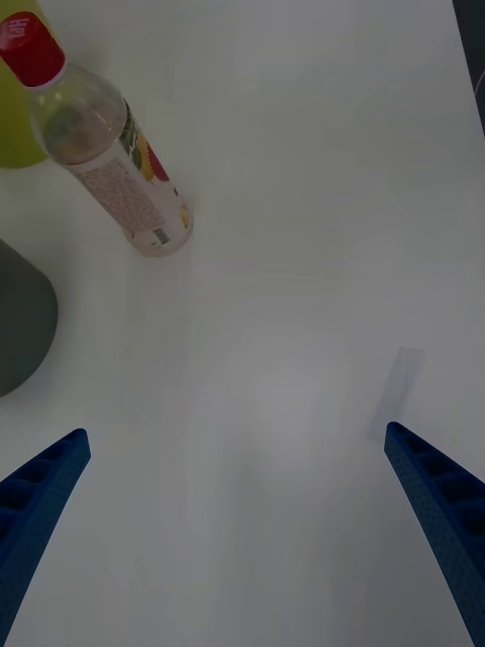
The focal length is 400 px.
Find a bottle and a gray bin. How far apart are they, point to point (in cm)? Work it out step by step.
Bottle: pixel (110, 163), depth ~ 27.9 cm
Gray bin: pixel (20, 325), depth ~ 35.4 cm
Difference across the image ~ 15.5 cm
Depth difference = 35.4 - 27.9 = 7.5 cm
Distance = sqrt(difference across the image**2 + depth difference**2) = sqrt(15.5**2 + 7.5**2) = 17.2 cm
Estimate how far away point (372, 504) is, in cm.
30.0
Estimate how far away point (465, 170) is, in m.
0.356
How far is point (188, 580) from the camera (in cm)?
31.3
